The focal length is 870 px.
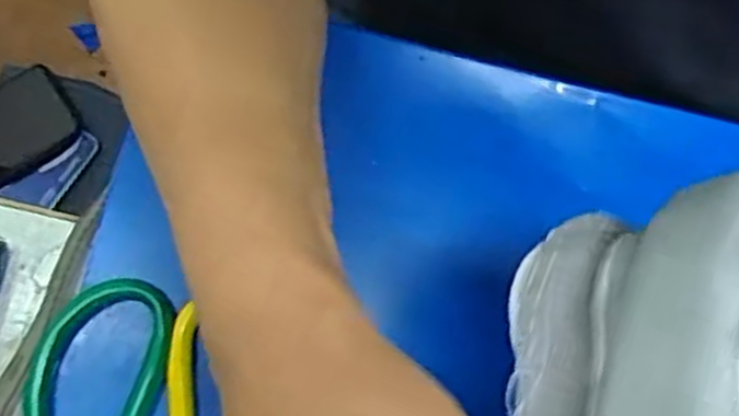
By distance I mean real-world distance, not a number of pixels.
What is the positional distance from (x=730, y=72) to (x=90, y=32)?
577 millimetres

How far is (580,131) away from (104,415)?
246 millimetres

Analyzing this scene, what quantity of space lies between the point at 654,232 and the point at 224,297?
0.115m

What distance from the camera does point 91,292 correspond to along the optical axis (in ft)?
1.167

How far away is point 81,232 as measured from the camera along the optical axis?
0.390 m

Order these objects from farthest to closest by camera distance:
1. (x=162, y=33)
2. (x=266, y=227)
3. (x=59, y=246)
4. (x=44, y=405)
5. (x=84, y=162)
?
(x=84, y=162)
(x=59, y=246)
(x=44, y=405)
(x=162, y=33)
(x=266, y=227)

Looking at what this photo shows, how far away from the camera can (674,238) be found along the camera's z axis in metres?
0.227

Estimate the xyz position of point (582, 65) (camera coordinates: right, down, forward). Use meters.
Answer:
(0.099, -0.067, 0.403)

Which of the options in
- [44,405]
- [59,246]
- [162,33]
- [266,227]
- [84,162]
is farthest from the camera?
[84,162]

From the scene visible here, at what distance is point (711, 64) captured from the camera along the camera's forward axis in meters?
0.383

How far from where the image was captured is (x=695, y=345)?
0.207 meters

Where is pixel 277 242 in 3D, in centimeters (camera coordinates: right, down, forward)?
(-2.5, 0.9, 23.2)

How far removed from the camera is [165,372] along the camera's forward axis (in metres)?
0.359

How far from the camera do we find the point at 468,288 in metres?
0.394

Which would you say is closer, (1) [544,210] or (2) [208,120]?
(2) [208,120]

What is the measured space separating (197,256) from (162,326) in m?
0.124

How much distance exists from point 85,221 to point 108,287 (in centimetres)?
4.7

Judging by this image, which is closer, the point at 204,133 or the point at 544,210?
the point at 204,133

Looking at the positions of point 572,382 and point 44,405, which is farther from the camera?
point 44,405

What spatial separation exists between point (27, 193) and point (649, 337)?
0.671m

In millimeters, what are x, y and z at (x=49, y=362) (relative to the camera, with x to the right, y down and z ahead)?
(-130, 63, 352)

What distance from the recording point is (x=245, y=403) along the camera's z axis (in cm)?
22.6

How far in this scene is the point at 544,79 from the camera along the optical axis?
0.410 metres
